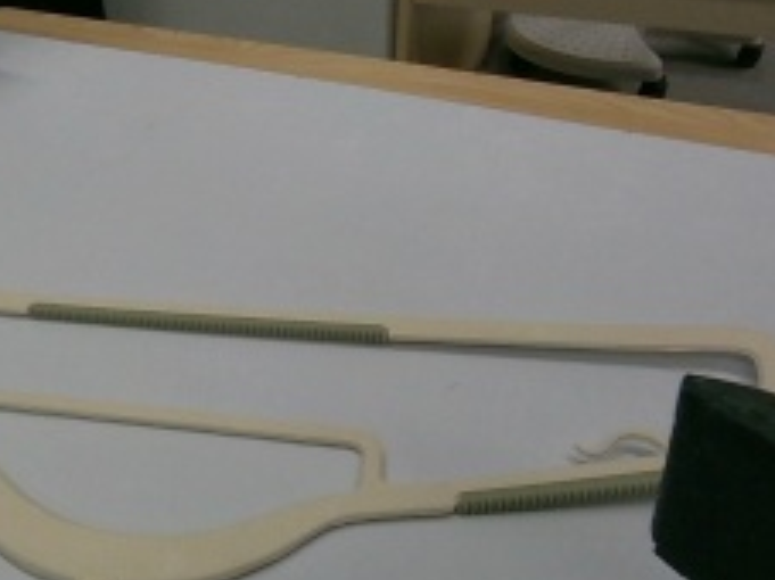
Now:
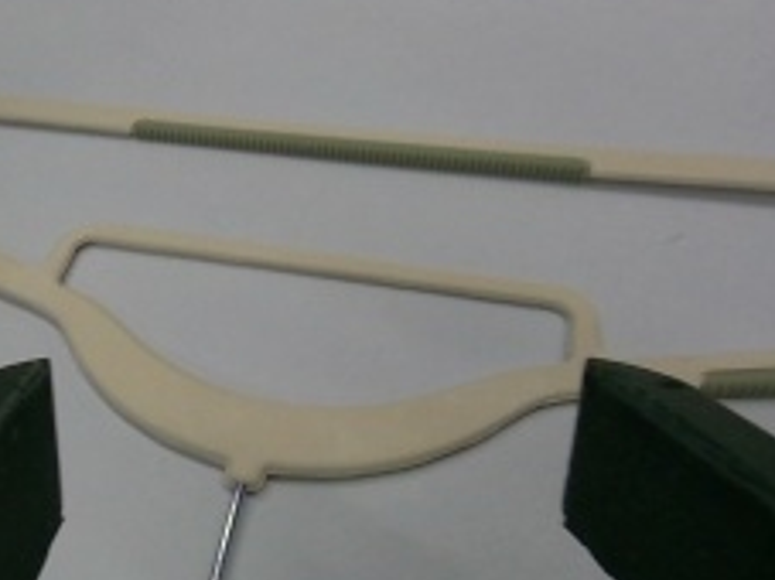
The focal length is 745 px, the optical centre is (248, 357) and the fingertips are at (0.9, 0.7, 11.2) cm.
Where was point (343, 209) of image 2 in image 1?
[192, 372]
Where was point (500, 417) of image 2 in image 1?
[299, 537]
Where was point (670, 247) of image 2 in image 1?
[448, 393]
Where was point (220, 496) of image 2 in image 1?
out of view
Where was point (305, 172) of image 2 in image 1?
[165, 342]
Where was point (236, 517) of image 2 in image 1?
out of view
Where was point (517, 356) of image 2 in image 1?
[317, 486]
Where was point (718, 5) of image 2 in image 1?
[501, 198]
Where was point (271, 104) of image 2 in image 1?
[144, 286]
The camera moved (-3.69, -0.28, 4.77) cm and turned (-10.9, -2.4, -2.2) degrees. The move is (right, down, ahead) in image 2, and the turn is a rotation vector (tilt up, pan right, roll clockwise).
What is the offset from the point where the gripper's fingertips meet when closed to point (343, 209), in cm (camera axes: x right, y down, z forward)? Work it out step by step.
Match in image 1: (192, 372)
Lens distortion: small
Corrected for the turn = (192, 372) rotated by (10.9, 2.4, 2.2) degrees = (225, 228)
Parallax in x = 225 − 343 = -118 px
Pixels from centre = 225 − 248 = -23 px
Depth = (focal length × move right − pixels from centre × move ahead) ÷ parallax = (745 × (-3.69) − (-23) × 4.77) ÷ (-118) = (-2749.05 − (-109.71)) ÷ (-118) = -2639.34 ÷ (-118) = 22.4 cm
Right of the camera = (x − centre x) × depth ÷ focal length = (343 − 248) × 22.4 ÷ 745 = 2.9 cm
Down from the camera = (y − centre y) × depth ÷ focal length = (209 − 357) × 22.4 ÷ 745 = -4.4 cm
Offset = (right, down, depth) − fingertips = (2.9, -4.4, 22.4) − (0.9, 0.7, 11.2) = (2.0, -5.1, 11.2) cm
Between the fingers? no
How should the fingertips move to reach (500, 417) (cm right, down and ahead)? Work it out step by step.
Match in image 1: (299, 537)
Lens distortion: small
Corrected for the turn = (299, 537) rotated by (10.9, 2.4, 2.2) degrees = (325, 395)
Parallax in x = 325 − 500 = -175 px
Pixels from centre = 325 − 248 = 77 px
Depth = (focal length × move right − pixels from centre × move ahead) ÷ parallax = (745 × (-3.69) − 77 × 4.77) ÷ (-175) = (-2749.05 − 367.29) ÷ (-175) = -3116.34 ÷ (-175) = 17.8 cm
Right of the camera = (x − centre x) × depth ÷ focal length = (500 − 248) × 17.8 ÷ 745 = 6.0 cm
Down from the camera = (y − centre y) × depth ÷ focal length = (417 − 357) × 17.8 ÷ 745 = 1.4 cm
Offset = (right, down, depth) − fingertips = (6.0, 1.4, 17.8) − (0.9, 0.7, 11.2) = (5.1, 0.7, 6.6) cm
Between the fingers? no
